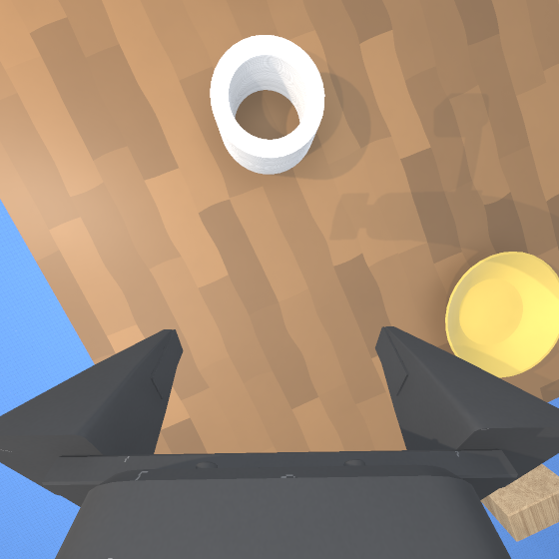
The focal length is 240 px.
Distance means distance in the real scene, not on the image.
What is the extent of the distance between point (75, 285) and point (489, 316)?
521 millimetres

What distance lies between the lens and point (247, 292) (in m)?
0.292

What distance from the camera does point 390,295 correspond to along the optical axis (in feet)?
1.001

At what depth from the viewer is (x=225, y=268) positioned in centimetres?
28.7

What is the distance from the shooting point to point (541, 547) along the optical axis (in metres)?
1.152

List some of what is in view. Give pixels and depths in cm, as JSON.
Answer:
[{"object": "plate", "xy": [504, 313], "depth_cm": 31.4}]

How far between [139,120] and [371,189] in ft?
0.917

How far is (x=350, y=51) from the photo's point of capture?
272 millimetres

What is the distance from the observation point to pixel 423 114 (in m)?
0.285

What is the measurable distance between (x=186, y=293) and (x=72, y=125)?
222 mm

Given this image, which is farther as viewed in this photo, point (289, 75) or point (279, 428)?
point (279, 428)

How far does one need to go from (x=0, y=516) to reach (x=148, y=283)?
1517mm

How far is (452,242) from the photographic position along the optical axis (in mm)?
303

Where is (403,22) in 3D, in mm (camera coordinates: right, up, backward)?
(143, 296, -273)

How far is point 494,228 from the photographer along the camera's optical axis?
12.01 inches

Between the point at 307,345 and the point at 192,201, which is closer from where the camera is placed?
the point at 192,201

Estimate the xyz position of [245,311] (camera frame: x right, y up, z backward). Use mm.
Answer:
(-43, -40, -295)

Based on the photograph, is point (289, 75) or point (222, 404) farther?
point (222, 404)
